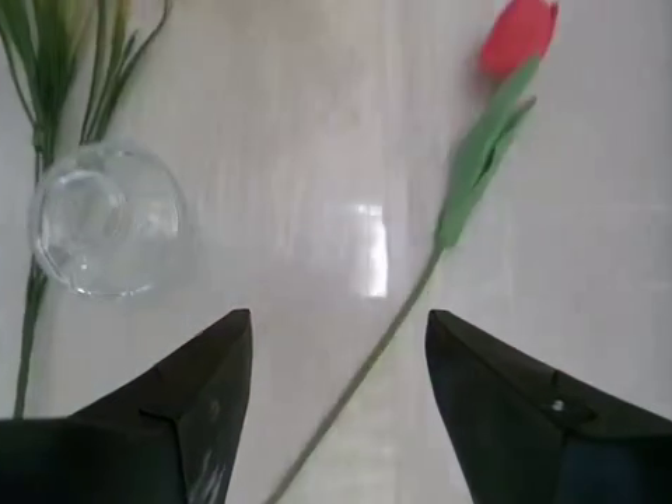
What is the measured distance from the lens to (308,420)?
260mm

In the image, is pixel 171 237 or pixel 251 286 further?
pixel 251 286

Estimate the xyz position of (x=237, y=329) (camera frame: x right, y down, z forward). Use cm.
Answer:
(-2.0, 1.6, 8.8)

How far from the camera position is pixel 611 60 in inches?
11.80

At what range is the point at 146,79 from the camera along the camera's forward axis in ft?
0.877

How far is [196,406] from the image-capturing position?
0.208 ft

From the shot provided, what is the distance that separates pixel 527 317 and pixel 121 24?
30.6cm

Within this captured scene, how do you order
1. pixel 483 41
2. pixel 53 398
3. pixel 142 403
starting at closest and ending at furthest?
pixel 142 403, pixel 53 398, pixel 483 41

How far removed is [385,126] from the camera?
0.923ft

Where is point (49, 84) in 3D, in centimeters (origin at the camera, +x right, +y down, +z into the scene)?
(-17.2, -10.1, 25.4)

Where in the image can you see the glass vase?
(108, 223)

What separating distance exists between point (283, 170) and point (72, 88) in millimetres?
139

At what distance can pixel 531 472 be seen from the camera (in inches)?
2.70

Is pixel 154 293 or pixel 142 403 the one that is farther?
pixel 154 293

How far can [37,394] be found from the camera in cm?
24.5

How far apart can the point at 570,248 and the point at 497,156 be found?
0.077 metres

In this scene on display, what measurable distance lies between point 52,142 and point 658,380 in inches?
15.33

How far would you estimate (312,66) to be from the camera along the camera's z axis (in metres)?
0.280
